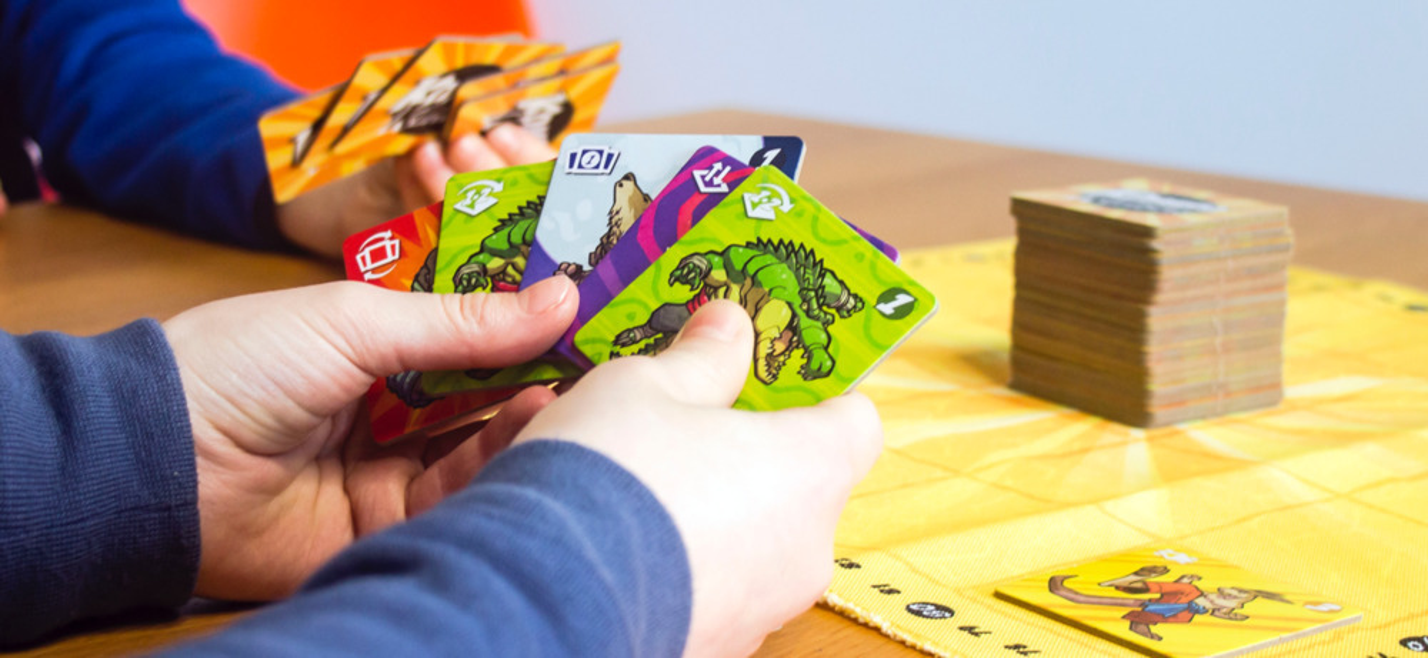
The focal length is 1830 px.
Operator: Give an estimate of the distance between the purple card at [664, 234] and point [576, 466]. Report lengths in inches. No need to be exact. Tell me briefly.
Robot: About 5 inches.
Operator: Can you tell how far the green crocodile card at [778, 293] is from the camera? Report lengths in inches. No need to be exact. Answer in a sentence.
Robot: I'd estimate 19 inches.
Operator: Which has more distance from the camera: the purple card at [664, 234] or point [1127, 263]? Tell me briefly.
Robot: Point [1127, 263], I'd say.
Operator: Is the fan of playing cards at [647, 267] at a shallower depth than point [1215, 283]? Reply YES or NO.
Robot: YES
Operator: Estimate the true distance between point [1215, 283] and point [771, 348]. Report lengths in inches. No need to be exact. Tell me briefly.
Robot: approx 9 inches
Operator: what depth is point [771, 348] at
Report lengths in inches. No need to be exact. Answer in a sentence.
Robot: The camera is 18 inches from point [771, 348].
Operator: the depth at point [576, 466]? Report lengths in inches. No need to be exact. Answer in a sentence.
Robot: Point [576, 466] sits about 15 inches away.
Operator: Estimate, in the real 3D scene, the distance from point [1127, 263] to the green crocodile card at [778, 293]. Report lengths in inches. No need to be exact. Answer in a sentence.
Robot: I'd say 7 inches.
